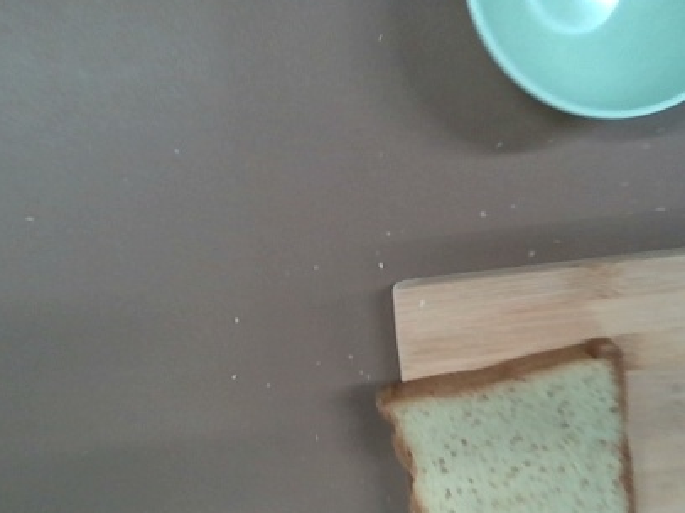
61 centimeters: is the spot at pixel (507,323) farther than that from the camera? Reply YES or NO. NO.
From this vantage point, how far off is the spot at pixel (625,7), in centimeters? I'd say 28.0 centimeters.
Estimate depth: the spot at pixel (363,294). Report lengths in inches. I'd say 12.6 inches.
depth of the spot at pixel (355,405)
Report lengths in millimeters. Looks like 331 millimeters.
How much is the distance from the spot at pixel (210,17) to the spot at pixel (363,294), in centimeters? Around 14.4 centimeters, point to point.
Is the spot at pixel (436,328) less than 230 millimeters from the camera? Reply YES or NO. NO.
